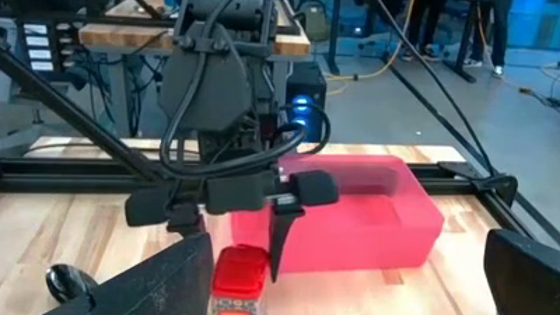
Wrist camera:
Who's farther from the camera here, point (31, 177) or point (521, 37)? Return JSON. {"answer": "point (521, 37)"}
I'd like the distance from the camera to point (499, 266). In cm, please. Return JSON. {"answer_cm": 11.0}
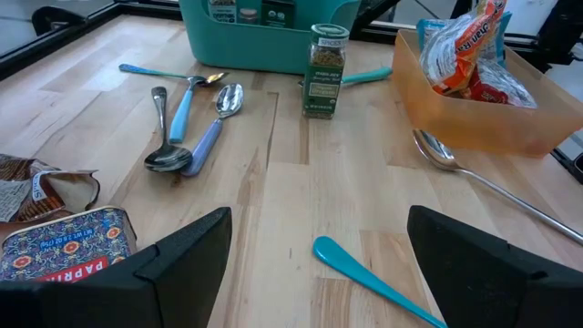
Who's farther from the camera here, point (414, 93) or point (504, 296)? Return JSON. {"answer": "point (414, 93)"}
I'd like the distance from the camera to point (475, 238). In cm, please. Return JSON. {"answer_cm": 7.7}
